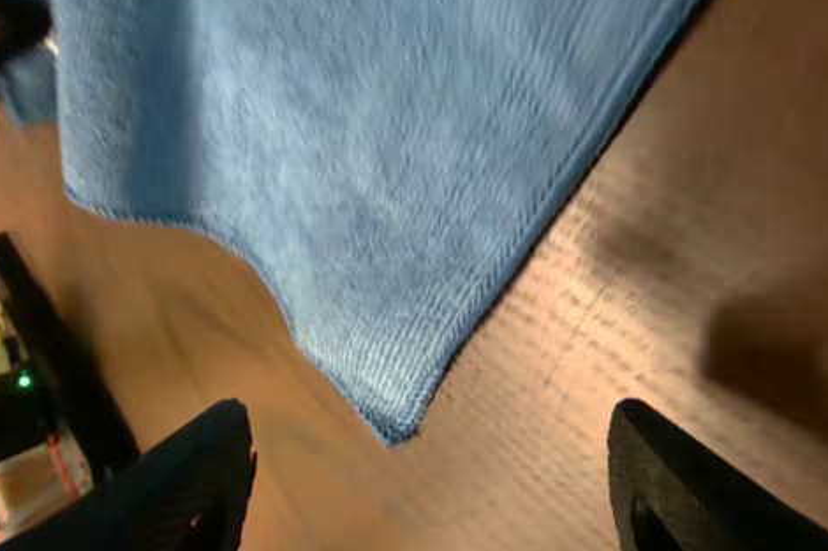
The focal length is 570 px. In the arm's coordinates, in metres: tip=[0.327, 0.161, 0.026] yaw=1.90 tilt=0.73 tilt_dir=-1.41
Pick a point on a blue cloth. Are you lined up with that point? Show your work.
Blue cloth: pixel (351, 83)
Spot straight below the gripper: (544, 354)
Offset right in the picture ≈ -0.057 m
Offset up in the picture ≈ 0.055 m
Picture right, in the arm's axes = (cos(yaw), sin(yaw)) = (cos(1.90), sin(1.90)) = (-0.323, 0.946)
Picture up, in the arm's axes = (-sin(yaw), cos(yaw)) = (-0.946, -0.323)
Move = offset right * picture right + offset up * picture up = -0.057 * (-0.323, 0.946) + 0.055 * (-0.946, -0.323) = (-0.034, -0.072) m
Goal = tip + move = (0.327, 0.161) + (-0.034, -0.072) = (0.293, 0.089) m
Length of the move = sqrt((-0.034)^2 + (-0.072)^2) = 0.080 m
Lined up (within 0.02 m)? 0.080 >= 0.02, so no
